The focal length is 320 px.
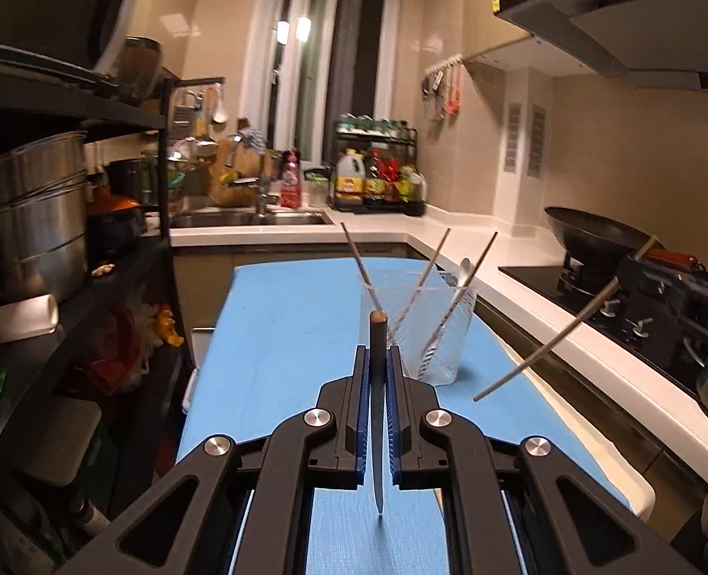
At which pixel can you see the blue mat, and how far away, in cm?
[283,352], 48.4 cm

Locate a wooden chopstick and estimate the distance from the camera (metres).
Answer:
(378, 331), 0.114 metres

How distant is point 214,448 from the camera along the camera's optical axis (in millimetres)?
66

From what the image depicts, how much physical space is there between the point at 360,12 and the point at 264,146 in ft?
3.123

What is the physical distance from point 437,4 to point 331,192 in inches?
43.52

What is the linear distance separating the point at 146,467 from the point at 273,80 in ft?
5.439

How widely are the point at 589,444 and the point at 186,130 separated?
170.6cm

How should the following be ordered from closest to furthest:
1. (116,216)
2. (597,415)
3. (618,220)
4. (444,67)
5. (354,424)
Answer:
(354,424) → (597,415) → (116,216) → (618,220) → (444,67)

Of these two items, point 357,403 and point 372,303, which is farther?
point 372,303

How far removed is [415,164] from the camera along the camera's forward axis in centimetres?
144.6

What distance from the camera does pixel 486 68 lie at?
0.986 metres

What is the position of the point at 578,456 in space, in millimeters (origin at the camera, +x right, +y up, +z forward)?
(259, -206, 273)

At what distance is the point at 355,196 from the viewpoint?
54.41 inches

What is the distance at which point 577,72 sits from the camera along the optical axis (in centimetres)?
76.3

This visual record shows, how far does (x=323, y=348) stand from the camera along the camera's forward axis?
0.500m

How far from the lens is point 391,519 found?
0.235 m

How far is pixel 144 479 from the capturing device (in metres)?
0.486

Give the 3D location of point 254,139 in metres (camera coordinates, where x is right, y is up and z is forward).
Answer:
(-0.407, 0.583, 1.144)

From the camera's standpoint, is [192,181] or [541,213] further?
[192,181]
